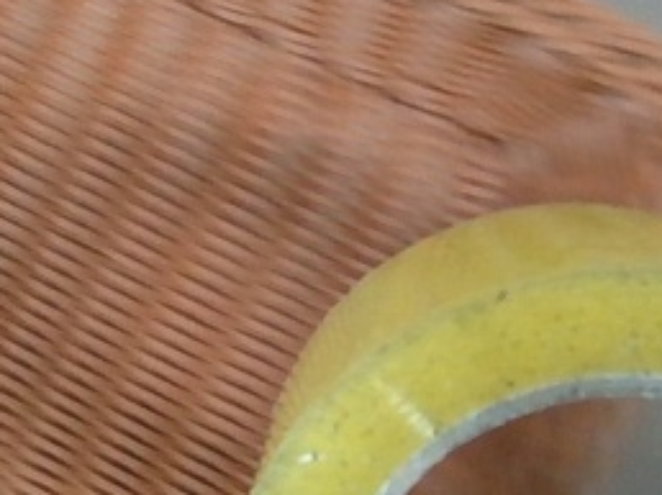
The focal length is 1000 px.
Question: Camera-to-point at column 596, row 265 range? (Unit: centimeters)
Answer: 13 cm

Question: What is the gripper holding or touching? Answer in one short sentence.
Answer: No gripper is visible, so I can't tell whether it's holding or touching anything.

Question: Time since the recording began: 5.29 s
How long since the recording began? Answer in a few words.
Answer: 5.29 seconds

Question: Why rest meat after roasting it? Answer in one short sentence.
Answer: Resting helps the meat keep its juices when it is cut.

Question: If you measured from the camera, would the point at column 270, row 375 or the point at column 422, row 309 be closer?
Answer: The point at column 422, row 309

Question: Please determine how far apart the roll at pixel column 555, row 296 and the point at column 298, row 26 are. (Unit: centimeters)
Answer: 18 cm

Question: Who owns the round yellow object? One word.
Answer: Unknown

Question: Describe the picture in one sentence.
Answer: A roll of yellowish tape, partly cut off at the lower right, is in front of a ridged, brownish-orange surface.

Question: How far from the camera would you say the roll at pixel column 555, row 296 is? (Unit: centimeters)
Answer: 12 cm

